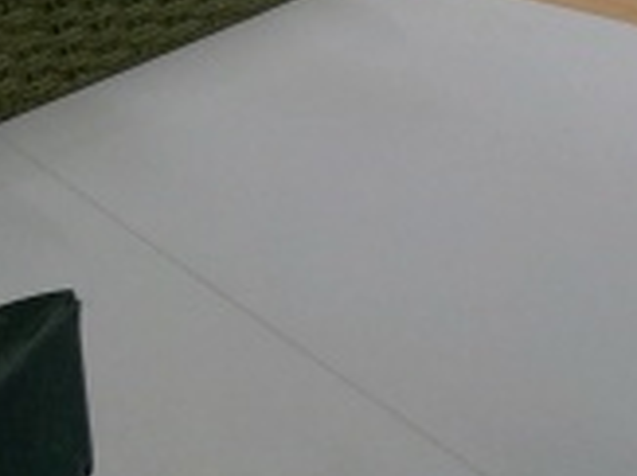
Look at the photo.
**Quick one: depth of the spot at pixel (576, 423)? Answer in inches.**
10.1 inches

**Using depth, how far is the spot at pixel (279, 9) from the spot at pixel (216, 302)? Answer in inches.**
11.2 inches

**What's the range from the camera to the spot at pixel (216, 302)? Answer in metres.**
0.323 metres

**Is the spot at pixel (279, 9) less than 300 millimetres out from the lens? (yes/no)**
No

